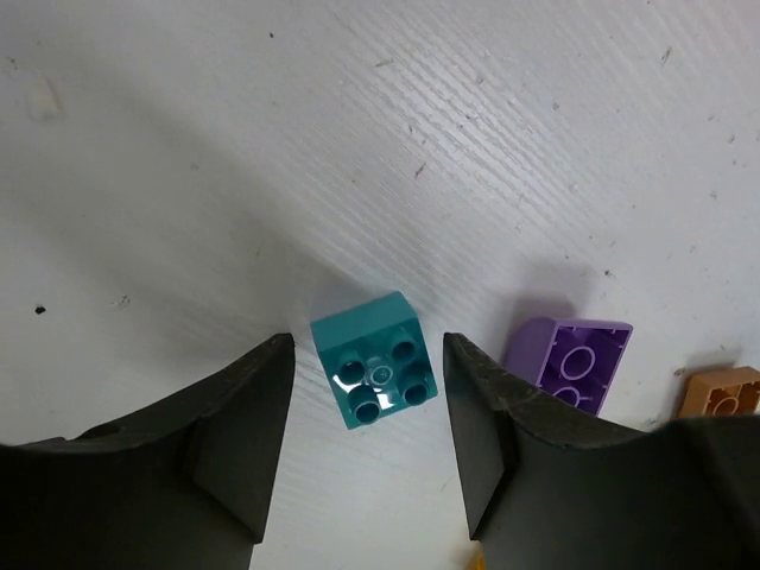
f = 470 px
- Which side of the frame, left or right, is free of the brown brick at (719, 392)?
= left
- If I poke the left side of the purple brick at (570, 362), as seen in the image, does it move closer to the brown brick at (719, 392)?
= yes
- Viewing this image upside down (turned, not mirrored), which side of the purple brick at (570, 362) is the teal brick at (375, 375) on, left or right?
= right
